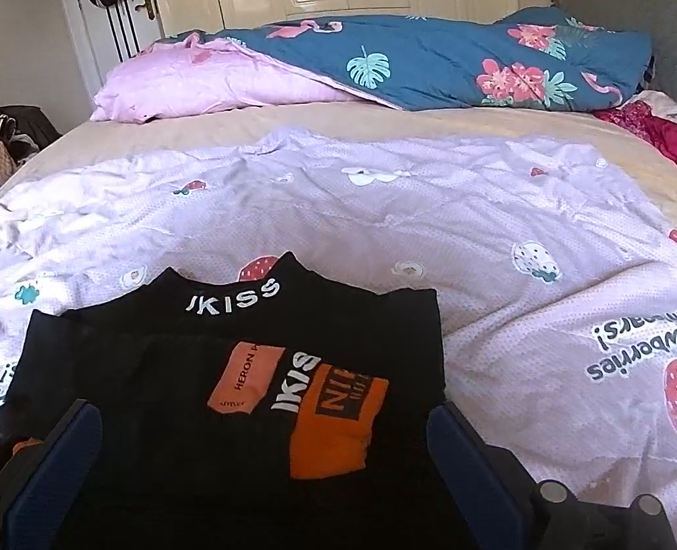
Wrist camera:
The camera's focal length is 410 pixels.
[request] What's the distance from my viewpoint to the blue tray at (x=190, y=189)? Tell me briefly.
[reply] I can't tell, because I don't see any blue tray.
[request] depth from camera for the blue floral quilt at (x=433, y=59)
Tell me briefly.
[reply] The estimated depth of the blue floral quilt at (x=433, y=59) from the camera is 0.888 m.
